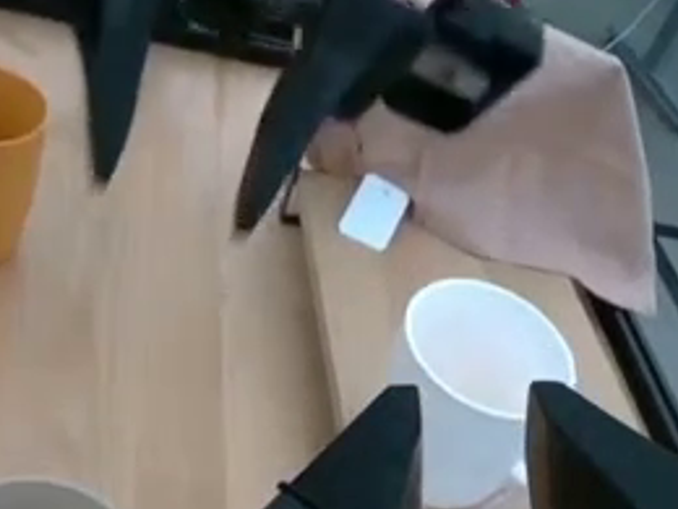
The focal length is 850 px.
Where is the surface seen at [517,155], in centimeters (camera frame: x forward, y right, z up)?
(59.5, 12.8, 7.0)

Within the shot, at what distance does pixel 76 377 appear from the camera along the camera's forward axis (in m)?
0.471

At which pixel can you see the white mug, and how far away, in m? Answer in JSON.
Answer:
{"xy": [481, 345], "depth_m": 0.390}

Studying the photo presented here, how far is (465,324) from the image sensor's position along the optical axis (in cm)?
39.5

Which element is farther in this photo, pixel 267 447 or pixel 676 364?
pixel 676 364

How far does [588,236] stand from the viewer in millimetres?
631

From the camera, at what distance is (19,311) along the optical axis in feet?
1.614

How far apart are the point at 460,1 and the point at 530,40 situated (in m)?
0.025

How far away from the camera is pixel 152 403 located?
1.553ft

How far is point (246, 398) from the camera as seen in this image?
0.494 metres

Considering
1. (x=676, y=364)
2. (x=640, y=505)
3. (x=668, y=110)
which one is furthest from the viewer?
(x=668, y=110)

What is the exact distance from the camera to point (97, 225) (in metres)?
0.562

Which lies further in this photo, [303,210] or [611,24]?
[611,24]

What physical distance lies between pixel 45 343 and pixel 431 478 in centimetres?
23.1

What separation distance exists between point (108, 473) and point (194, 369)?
3.36 inches

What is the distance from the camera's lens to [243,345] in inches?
20.63

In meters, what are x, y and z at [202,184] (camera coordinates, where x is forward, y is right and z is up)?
(0.627, -0.099, 0.051)

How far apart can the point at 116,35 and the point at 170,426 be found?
0.301m
